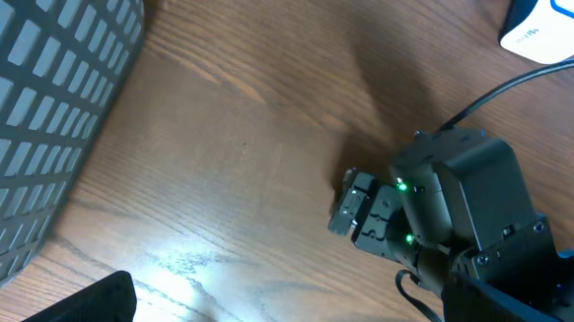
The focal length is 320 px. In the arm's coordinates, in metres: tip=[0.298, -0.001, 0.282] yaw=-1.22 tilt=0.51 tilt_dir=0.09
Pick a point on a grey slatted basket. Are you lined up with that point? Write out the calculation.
Grey slatted basket: at (54, 49)
Where the gripper would land: (250, 214)
Offset right in the image ≈ -0.139 m
Offset up in the image ≈ 0.121 m
Image right, in the arm's axes = (cos(yaw), sin(yaw)) = (cos(-1.22), sin(-1.22)) = (0.344, -0.939)
Image up, in the arm's axes = (-sin(yaw), cos(yaw)) = (0.939, 0.344)
Move = offset right · image right + offset up · image up = -0.139 · (0.344, -0.939) + 0.121 · (0.939, 0.344) = (0.066, 0.172) m
Goal = tip + move = (0.298, -0.001) + (0.066, 0.172) = (0.364, 0.171) m
Length of the move = √(0.066² + 0.172²) = 0.184 m
Lined up (within 0.02 m)? 0.184 ≥ 0.02, so no
